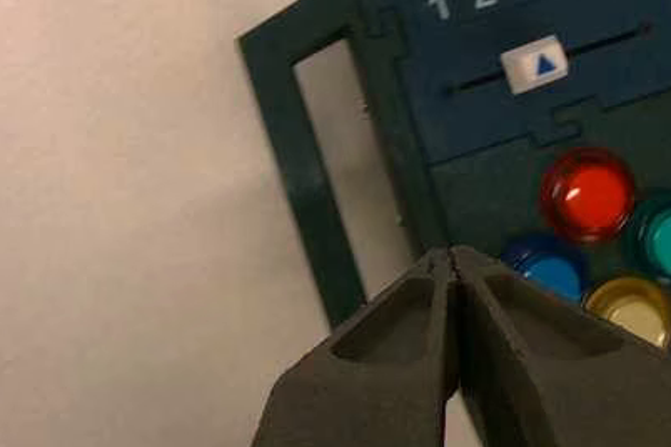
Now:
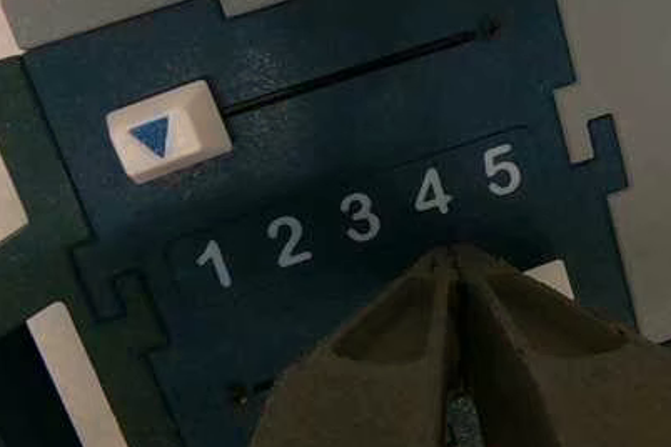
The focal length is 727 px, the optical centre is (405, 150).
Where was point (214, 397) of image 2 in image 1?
[434, 92]
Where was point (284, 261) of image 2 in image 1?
[479, 4]
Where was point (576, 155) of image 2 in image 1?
out of view
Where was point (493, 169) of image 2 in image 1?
out of view
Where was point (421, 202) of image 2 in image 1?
out of view
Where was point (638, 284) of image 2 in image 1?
out of view
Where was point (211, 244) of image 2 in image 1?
out of view
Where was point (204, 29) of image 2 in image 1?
out of view
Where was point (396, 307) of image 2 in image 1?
on the gripper
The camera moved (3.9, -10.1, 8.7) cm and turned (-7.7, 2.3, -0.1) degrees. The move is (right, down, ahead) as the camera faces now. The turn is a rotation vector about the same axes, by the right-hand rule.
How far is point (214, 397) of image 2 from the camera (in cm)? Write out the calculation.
In image 1: (434, 92)
Lens distortion: small
Corrected for the turn = (434, 92) rotated by (7.7, -2.3, 0.1) degrees = (405, -8)
Shift in y = -8 - 397 = -405 px
Pixels from centre = -8 - 150 = -158 px
Depth = (focal length × move down - pixels from centre × move ahead) / shift = (727 × (-10.1) - (-158) × 8.7) / (-405) = (-7342.7 - (-1374.6)) / (-405) = -5968.1 / (-405) = 14.7 cm
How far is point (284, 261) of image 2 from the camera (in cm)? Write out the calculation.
In image 1: (479, 4)
Lens distortion: small
Corrected for the turn = (479, 4) rotated by (7.7, -2.3, 0.1) degrees = (452, -100)
Shift in y = -100 - 261 = -361 px
Pixels from centre = -100 - 150 = -250 px
Depth = (focal length × move down - pixels from centre × move ahead) / shift = (727 × (-10.1) - (-250) × 8.7) / (-361) = (-7342.7 - (-2175)) / (-361) = -5167.7 / (-361) = 14.3 cm
